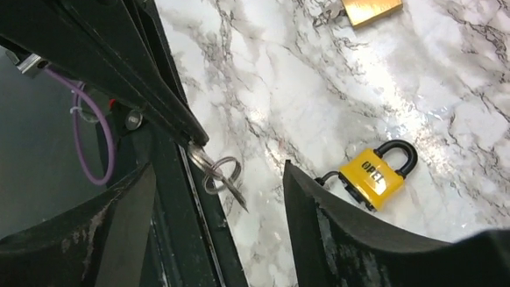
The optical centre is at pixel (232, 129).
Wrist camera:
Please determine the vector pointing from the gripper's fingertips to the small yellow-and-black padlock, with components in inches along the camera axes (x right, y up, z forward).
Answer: [4.8, -0.9, 5.7]
